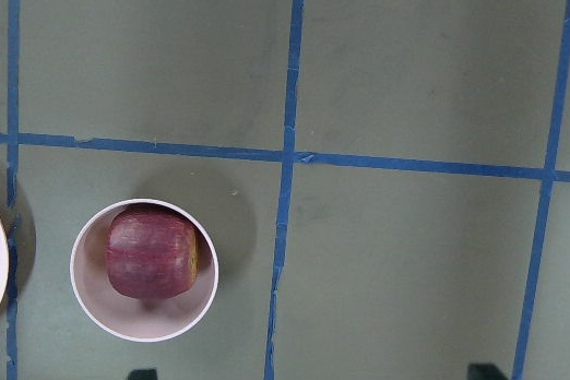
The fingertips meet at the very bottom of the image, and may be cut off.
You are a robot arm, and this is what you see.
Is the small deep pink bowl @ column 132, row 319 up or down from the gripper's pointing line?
down
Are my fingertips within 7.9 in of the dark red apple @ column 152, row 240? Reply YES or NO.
NO
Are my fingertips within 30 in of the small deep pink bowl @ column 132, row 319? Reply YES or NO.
YES
